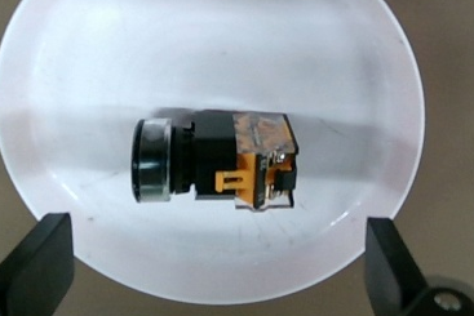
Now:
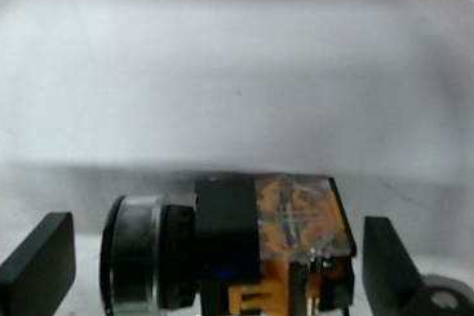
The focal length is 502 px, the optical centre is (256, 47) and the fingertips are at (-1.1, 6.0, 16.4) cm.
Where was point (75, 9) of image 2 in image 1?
out of view
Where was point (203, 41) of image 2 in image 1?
[202, 17]
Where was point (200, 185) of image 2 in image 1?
[196, 115]
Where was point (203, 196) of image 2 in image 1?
[198, 120]
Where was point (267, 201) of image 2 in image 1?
[242, 125]
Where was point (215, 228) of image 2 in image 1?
[207, 136]
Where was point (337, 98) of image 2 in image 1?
[291, 61]
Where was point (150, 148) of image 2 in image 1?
[160, 91]
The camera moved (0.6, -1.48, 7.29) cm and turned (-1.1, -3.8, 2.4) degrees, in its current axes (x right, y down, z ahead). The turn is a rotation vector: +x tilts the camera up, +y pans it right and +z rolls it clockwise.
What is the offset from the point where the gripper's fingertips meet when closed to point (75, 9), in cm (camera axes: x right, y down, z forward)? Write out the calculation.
Same point in image 1: out of view, so can't triangulate
Depth ≈ 14.7 cm
Right of the camera = (x − centre x) × depth ÷ focal length = (75 − 256) × 14.7 ÷ 502 = -5.3 cm
Down from the camera = (y − centre y) × depth ÷ focal length = (9 − 47) × 14.7 ÷ 502 = -1.1 cm
From the fingertips = (right, down, depth) − fingertips = (-5.3, -1.1, 14.7) − (-1.1, 6.0, 16.4) = (-4.2, -7.1, -1.7) cm
Would closing now pinch that exact spot? no
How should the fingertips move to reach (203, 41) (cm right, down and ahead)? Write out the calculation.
Same point in image 1: (202, 17)
Lens distortion: small
Corrected for the turn = (202, 17) rotated by (1.1, 3.8, -2.4) degrees = (234, 9)
Shift in y = 9 − 41 = -32 px
Pixels from centre = 9 − 47 = -38 px
Depth = (focal length × move down − pixels from centre × move ahead) ÷ shift = (502 × (-1.48) − (-38) × 7.29) ÷ (-32) = (-742.96 − (-277.02)) ÷ (-32) = -465.94 ÷ (-32) = 14.6 cm
Right of the camera = (x − centre x) × depth ÷ focal length = (203 − 256) × 14.6 ÷ 502 = -1.5 cm
Down from the camera = (y − centre y) × depth ÷ focal length = (41 − 47) × 14.6 ÷ 502 = -0.2 cm
From the fingertips = (right, down, depth) − fingertips = (-1.5, -0.2, 14.6) − (-1.1, 6.0, 16.4) = (-0.4, -6.2, -1.8) cm
Would closing now pinch that exact spot? no
